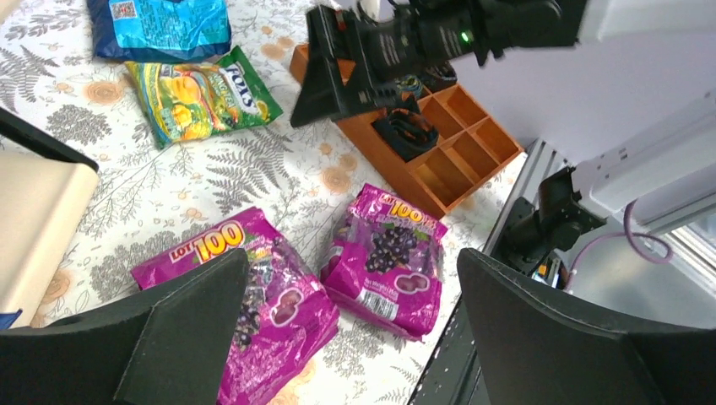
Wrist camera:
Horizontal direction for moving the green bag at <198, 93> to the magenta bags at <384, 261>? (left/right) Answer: right
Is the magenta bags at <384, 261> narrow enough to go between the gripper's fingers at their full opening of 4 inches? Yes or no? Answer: no
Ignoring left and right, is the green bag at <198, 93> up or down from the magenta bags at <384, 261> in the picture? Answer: up
